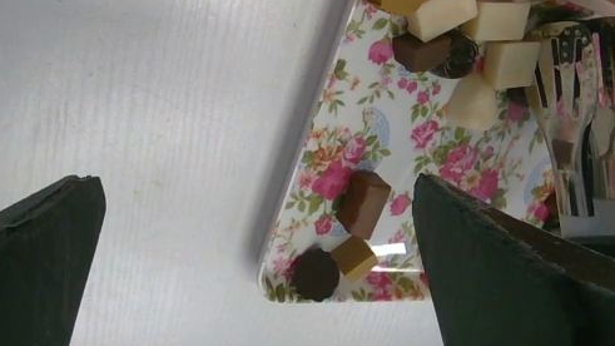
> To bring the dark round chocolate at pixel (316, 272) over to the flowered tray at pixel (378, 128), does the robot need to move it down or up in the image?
up
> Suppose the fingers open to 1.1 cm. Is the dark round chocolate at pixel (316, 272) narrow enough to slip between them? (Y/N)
N
